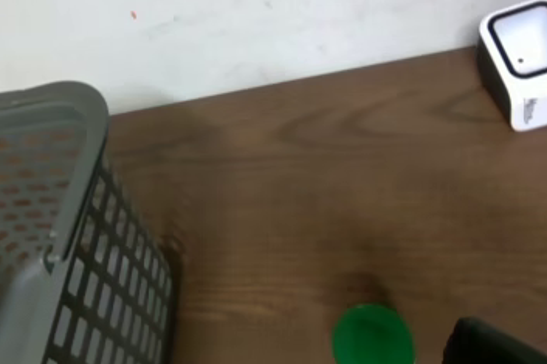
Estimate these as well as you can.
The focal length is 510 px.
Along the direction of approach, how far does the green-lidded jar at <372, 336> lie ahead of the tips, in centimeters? 24.1 cm.
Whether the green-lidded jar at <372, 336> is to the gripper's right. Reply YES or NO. YES.
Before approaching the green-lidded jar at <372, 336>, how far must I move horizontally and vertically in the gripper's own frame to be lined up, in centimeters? 14.2 cm to the right and 23.8 cm down.
